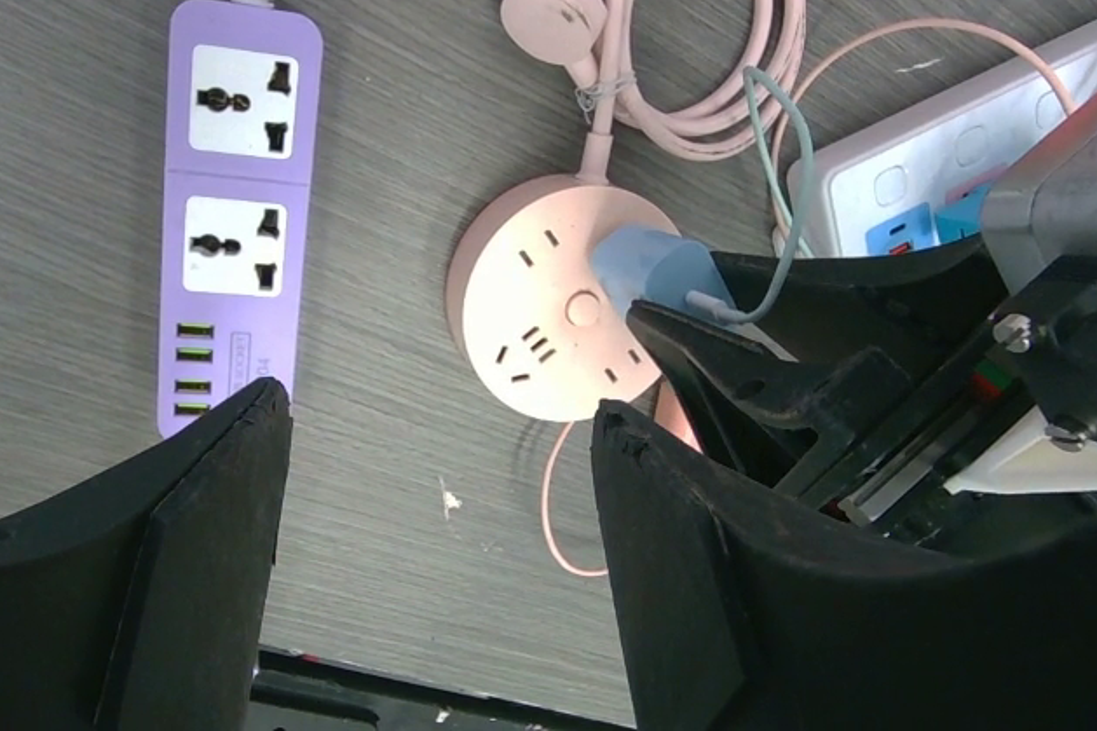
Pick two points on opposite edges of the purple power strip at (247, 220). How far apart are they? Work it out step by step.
Real size: about 4.8 cm
Edge pixels: (164, 217), (307, 223)
Size in the image = sqrt((307 - 164)^2 + (223 - 217)^2) = 143 px
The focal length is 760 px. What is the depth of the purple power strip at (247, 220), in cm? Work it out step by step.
Depth = focal length * real size / size in the image = 760 * 4.8 / 143 = 25.5 cm
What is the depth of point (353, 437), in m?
0.33
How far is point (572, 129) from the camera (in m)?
0.31
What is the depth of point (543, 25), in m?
0.27
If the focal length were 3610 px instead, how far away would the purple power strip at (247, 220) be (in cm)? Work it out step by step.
Depth = focal length * real size / size in the image = 3610 * 4.8 / 143 = 121.2 cm
